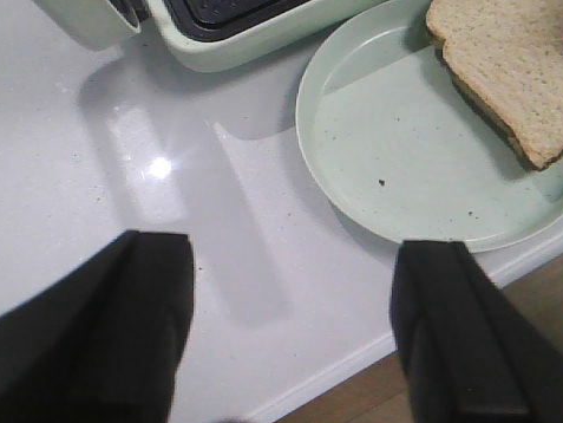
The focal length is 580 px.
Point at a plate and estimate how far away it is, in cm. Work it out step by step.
Pixel: (397, 150)
Edges: (321, 47), (539, 231)
Size in pixels = √((539 − 321)² + (231 − 47)²) = 285 px
Physical size ≈ 18.0 cm
Distance from the camera = focal length × physical size / size in pixels = 580 × 18.0 / 285 = 36.6 cm
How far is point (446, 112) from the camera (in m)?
0.39
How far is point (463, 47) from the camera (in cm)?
38.4
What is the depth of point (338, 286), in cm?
34.8
